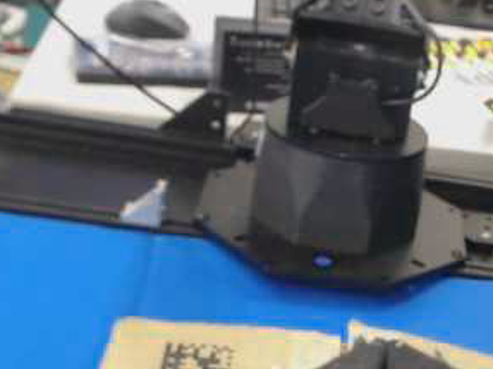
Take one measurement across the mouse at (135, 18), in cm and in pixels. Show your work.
Real size: about 8.3 cm
Endpoints: (107, 18), (182, 18)
Size in pixels = 182 - 107 = 75 px
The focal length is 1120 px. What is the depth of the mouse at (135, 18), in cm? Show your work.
Distance = focal length * real size / size in pixels = 1120 * 8.3 / 75 = 123.9 cm
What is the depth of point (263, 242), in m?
0.79
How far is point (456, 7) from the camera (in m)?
1.56
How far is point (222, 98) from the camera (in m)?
0.93
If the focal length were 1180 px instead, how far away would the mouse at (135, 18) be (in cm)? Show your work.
Distance = focal length * real size / size in pixels = 1180 * 8.3 / 75 = 130.6 cm
